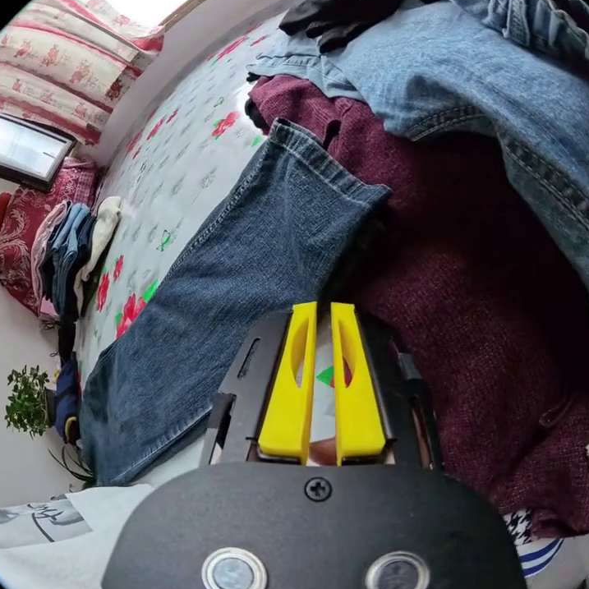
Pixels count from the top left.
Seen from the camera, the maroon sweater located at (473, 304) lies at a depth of 12 centimetres.
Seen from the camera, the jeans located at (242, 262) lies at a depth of 29 centimetres.
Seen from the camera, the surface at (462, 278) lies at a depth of 13 centimetres.
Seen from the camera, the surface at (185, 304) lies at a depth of 33 centimetres.
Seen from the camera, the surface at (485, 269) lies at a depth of 12 centimetres.
